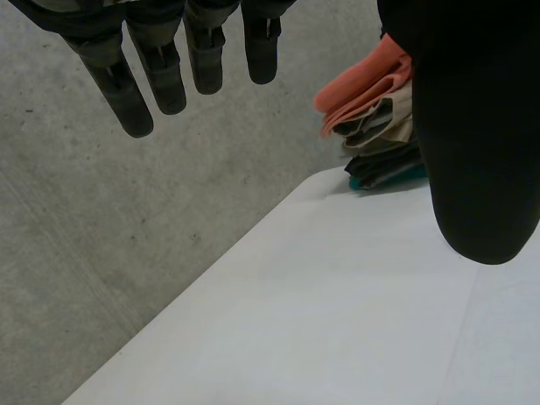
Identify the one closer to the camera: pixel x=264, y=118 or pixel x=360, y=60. pixel x=264, y=118
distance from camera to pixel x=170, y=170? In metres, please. 0.733
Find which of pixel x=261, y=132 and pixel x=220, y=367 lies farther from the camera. pixel x=261, y=132
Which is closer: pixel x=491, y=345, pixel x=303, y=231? pixel x=491, y=345
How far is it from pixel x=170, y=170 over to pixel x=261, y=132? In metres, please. 0.297
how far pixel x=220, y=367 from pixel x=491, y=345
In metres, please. 0.300
